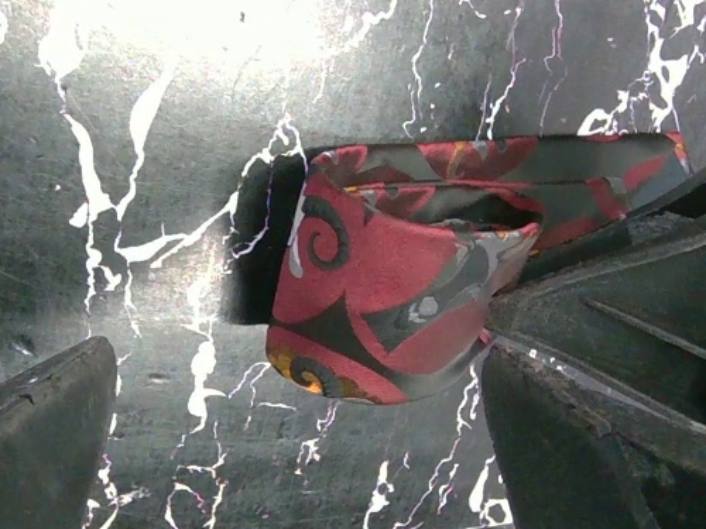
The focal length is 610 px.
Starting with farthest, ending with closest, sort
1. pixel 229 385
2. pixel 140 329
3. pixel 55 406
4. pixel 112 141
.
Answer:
pixel 229 385, pixel 140 329, pixel 112 141, pixel 55 406

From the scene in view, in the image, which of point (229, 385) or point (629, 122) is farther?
point (629, 122)

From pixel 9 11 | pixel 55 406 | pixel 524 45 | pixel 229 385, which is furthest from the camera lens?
pixel 524 45

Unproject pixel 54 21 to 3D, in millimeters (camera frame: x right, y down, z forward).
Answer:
(-80, -65, 159)

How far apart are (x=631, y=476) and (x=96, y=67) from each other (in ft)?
0.531

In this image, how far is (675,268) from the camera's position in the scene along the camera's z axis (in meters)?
0.193

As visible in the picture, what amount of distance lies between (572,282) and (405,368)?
6.4 centimetres

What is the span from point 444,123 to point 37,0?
5.62 inches

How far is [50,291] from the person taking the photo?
7.00 inches

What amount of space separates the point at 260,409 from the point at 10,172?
12.1 cm

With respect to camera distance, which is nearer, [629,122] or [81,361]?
[81,361]

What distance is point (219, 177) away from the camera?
196 mm

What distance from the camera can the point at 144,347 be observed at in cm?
19.8

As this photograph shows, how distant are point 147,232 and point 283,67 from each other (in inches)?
2.69

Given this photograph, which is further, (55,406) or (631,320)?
(631,320)

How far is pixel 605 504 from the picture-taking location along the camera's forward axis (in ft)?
0.296

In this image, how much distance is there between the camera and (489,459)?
31.0 centimetres

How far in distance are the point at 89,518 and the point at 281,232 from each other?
122 millimetres

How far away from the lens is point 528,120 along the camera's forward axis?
10.14 inches

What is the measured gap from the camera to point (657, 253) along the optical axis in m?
0.191

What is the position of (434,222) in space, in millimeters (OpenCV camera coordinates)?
(25, -13, 197)

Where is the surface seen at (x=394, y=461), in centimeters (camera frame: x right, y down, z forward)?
(1.8, 8.9, 27.5)

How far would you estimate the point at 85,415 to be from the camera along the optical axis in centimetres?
12.3
